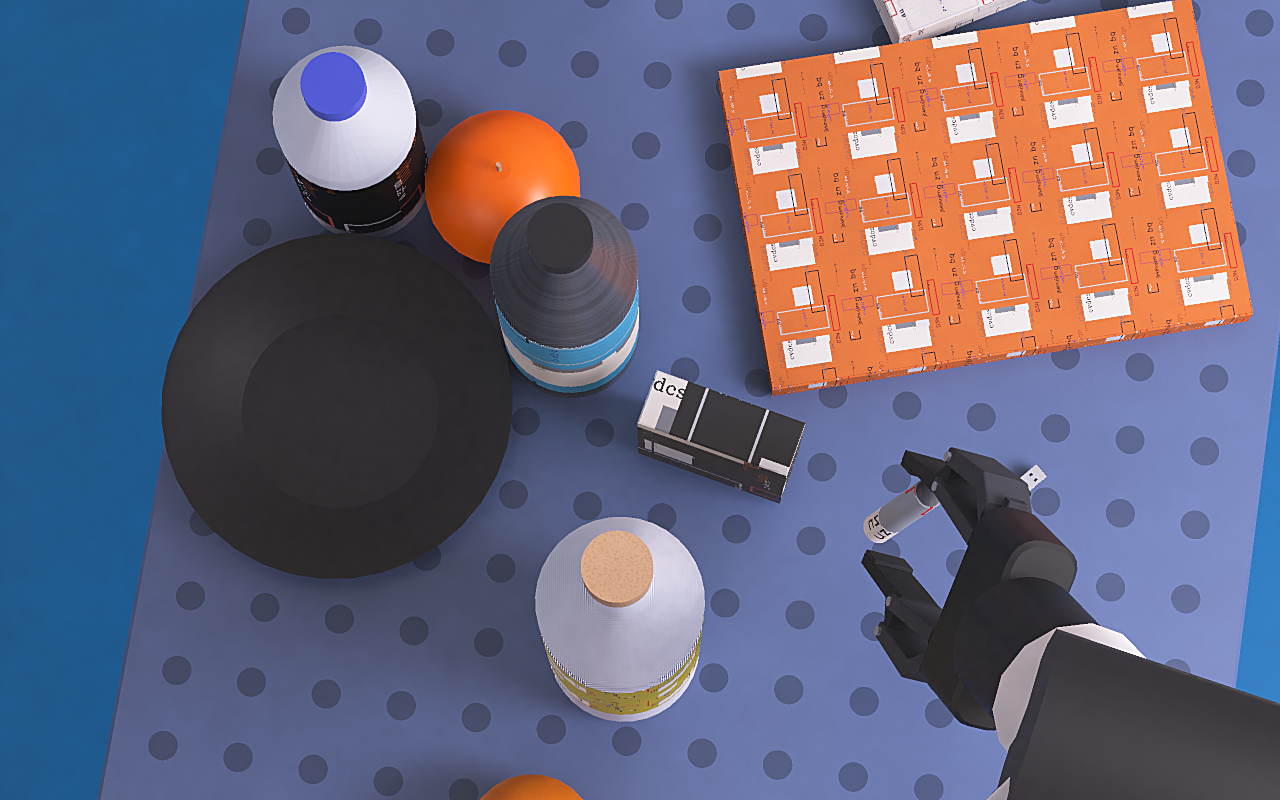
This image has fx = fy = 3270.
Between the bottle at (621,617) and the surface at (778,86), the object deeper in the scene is the surface at (778,86).
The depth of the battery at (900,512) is 1.52 m.
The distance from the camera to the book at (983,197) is 1.67 m.
